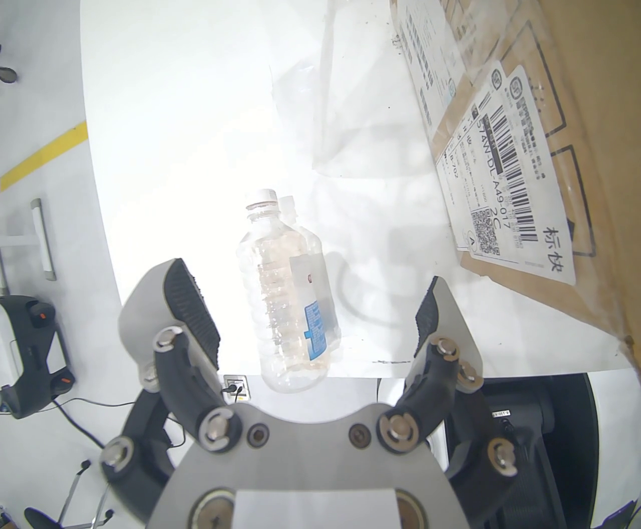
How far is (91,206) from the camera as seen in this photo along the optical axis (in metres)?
1.22

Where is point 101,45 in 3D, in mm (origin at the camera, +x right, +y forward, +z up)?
(-299, 299, 315)

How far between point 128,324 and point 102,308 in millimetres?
1603

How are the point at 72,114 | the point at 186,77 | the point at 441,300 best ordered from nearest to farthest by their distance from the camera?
the point at 441,300 → the point at 186,77 → the point at 72,114

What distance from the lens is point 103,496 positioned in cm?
137.4

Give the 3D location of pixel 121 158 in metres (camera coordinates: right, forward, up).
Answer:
(-0.257, 0.310, 0.148)

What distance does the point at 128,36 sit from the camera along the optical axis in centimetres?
28.6

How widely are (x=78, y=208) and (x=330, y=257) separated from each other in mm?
1670

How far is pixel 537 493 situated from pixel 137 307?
0.78m

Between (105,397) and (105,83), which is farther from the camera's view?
(105,397)

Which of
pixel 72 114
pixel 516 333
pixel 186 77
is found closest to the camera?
pixel 516 333

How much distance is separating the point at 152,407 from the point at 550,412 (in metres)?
0.77

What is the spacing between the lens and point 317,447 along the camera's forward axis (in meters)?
0.06

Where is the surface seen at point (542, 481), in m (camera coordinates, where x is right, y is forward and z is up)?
(0.477, 0.425, -0.441)

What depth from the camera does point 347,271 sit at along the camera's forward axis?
248 mm

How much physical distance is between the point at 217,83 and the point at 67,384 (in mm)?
2050

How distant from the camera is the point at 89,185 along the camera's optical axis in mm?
1214

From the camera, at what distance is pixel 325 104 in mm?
237

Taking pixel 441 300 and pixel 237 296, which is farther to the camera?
pixel 237 296

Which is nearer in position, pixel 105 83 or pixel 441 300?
pixel 441 300

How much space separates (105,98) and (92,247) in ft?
4.29

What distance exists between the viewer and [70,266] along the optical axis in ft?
4.26

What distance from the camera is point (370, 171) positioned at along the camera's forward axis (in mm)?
232
